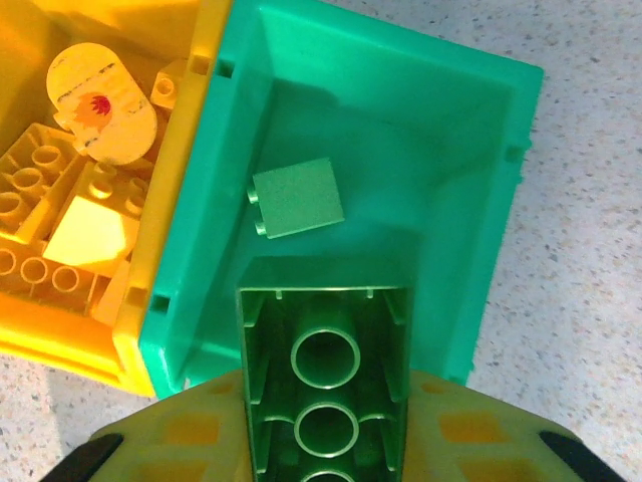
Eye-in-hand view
The distance between the lens and the green lego at (297,200) is 18.8 centimetres.
Edge to edge, the green lego at (297,200) spans 3.7 centimetres.
The green container at (419,119) sits 19.6 centimetres from the camera.
Straight-line distance, the green container at (419,119) to the green lego at (297,200): 7.4 centimetres.
